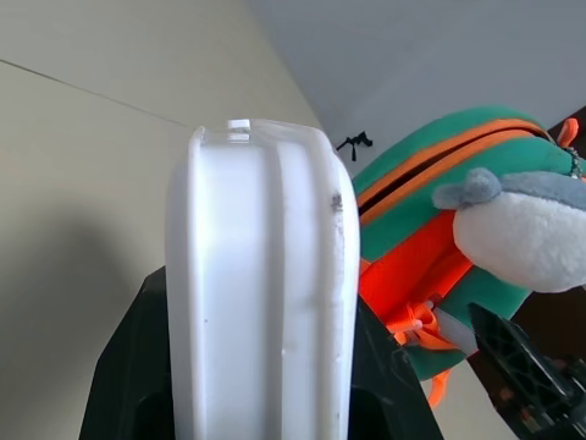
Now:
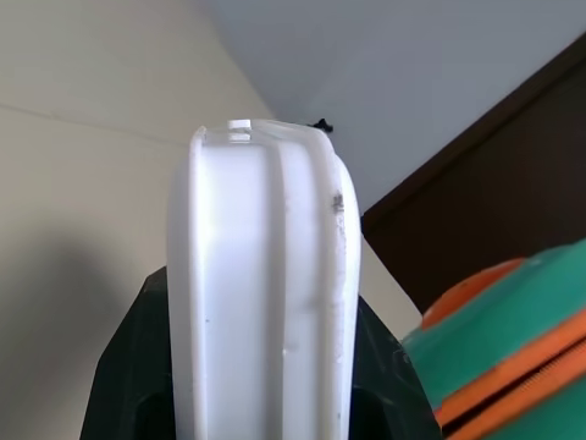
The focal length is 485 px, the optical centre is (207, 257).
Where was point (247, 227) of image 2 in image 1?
moved
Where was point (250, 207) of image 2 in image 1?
moved
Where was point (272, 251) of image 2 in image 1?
moved
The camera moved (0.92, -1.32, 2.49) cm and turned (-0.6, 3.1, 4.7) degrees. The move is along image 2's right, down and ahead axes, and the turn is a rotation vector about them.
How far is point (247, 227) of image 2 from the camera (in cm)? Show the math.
Same point in image 1: it moved, so can't triangulate
Estimated depth: about 7.2 cm
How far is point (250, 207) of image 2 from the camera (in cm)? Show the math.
Same point in image 1: it moved, so can't triangulate
Estimated depth: about 7.3 cm
